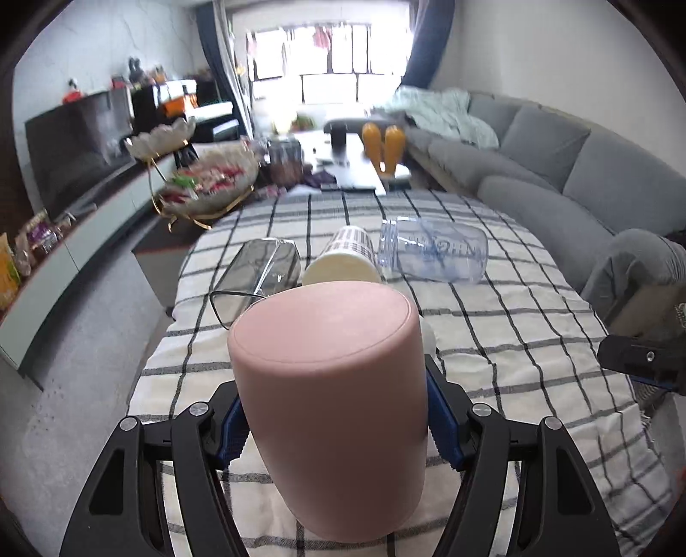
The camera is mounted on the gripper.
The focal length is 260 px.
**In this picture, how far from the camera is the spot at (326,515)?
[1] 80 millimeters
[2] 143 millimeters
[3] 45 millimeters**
1

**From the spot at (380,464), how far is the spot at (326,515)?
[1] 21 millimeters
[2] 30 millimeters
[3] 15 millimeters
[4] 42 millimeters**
4

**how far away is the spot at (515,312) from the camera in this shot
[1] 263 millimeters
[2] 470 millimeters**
1

